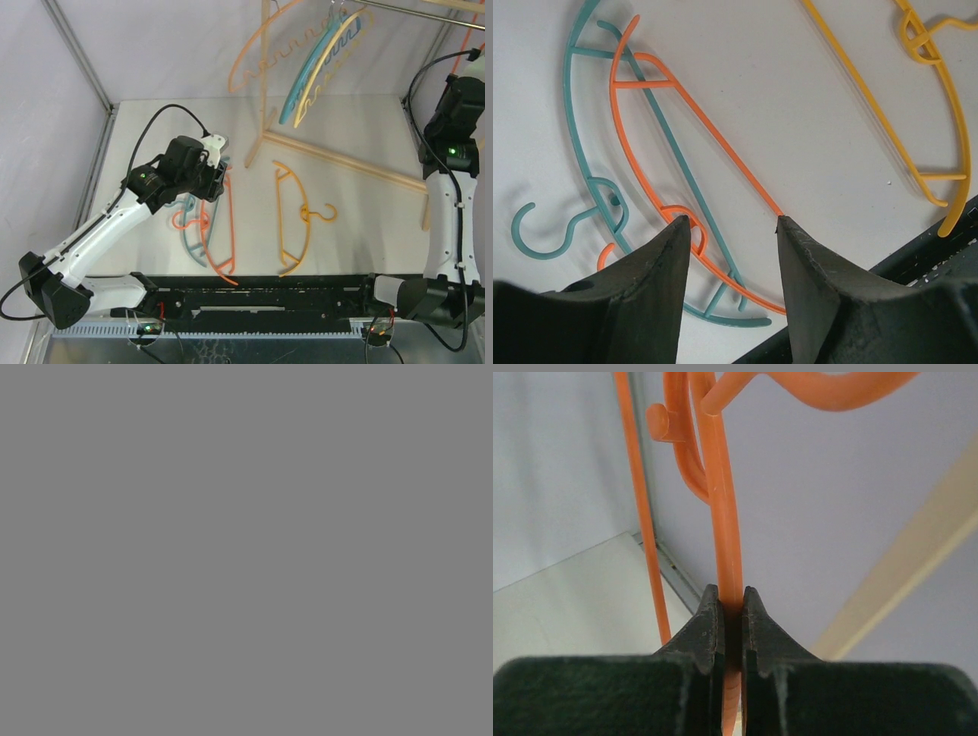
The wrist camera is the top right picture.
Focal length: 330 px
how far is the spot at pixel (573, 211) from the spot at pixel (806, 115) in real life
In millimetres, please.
Looks like 267 mm.
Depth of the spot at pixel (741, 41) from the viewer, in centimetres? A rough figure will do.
The spot at pixel (741, 41) sits about 34 cm away.
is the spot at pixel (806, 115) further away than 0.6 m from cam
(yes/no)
No
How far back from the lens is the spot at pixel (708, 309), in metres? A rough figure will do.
0.35 m from the camera.
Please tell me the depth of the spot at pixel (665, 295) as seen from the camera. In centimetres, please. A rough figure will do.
9 cm from the camera.
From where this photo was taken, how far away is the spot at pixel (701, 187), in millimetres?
I'd say 349 mm.
